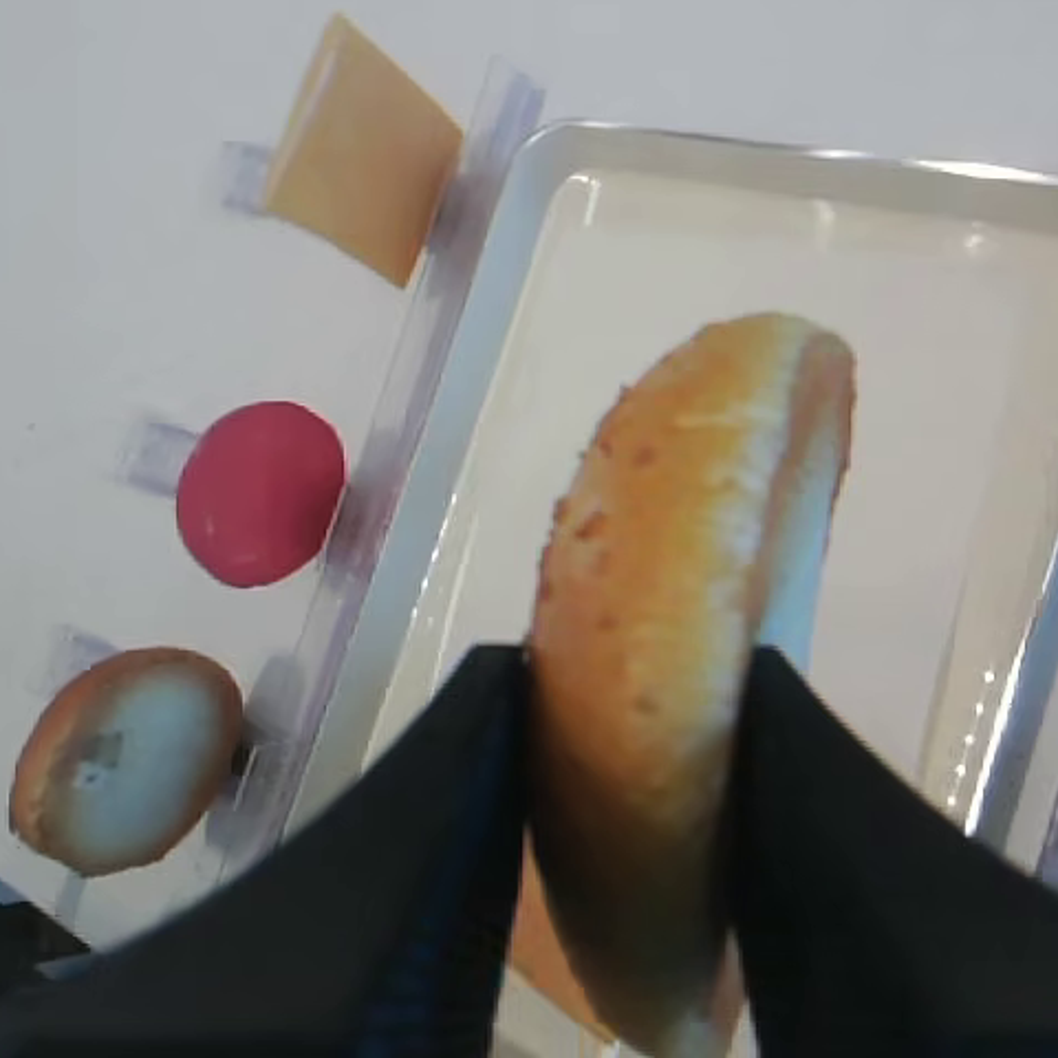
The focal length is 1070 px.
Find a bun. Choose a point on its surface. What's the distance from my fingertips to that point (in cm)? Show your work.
Where the fingertips would meet: at (621, 715), depth ≈ 12.2 cm
Bun: at (679, 563), depth ≈ 10.4 cm
Ahead = object depth - fingertip depth = 10.4 - 12.2 = -1.8 cm
Right of the fingertips ≈ 0.6 cm
Down from the fingertips ≈ -1.9 cm
Straight-line distance = sqrt(ahead^2 + right^2 + down^2) = sqrt((-1.8)^2 + 0.6^2 + (-1.9)^2) = 2.7 cm
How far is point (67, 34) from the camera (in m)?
0.643
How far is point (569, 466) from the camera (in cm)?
44.4
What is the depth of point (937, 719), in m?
0.364
